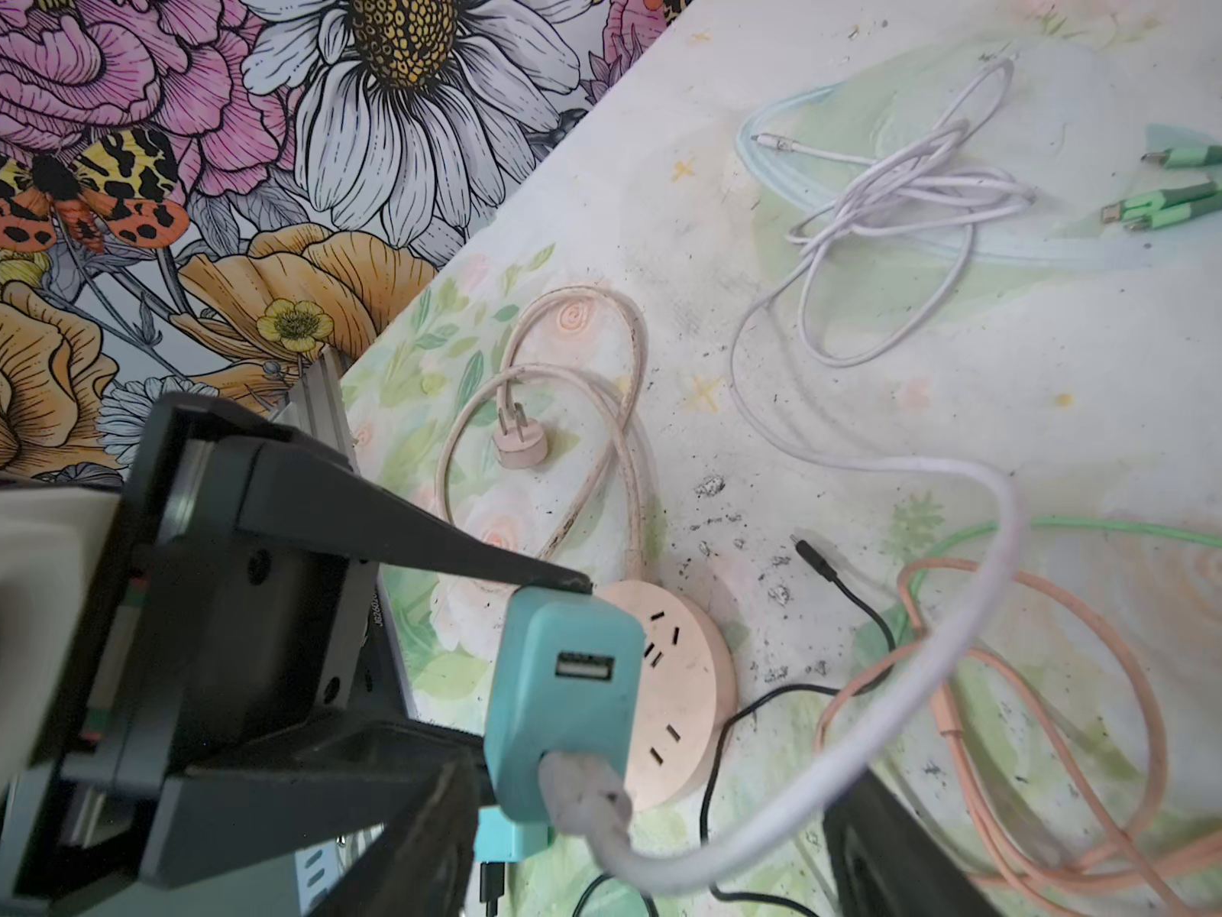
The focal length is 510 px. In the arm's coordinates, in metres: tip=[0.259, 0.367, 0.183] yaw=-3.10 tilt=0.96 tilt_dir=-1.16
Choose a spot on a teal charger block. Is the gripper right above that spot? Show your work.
Teal charger block: pixel (570, 660)
Going straight down, the gripper lands at: (643, 778)
Error right in the picture: about -0.015 m
Error up in the picture: about 0.020 m
Picture right, in the arm's axes = (cos(yaw), sin(yaw)) = (cos(-3.10), sin(-3.10)) = (-0.999, -0.042)
Picture up, in the arm's axes = (-sin(yaw), cos(yaw)) = (0.042, -0.999)
Move = error right * picture right + error up * picture up = -0.015 * (-0.999, -0.042) + 0.020 * (0.042, -0.999) = (0.016, -0.019) m
New position = tip + move = (0.259, 0.367) + (0.016, -0.019) = (0.275, 0.348) m
Length of the move = sqrt(0.016^2 + (-0.019)^2) = 0.025 m
Lined up (within 0.02 m)? 0.025 >= 0.02, so no
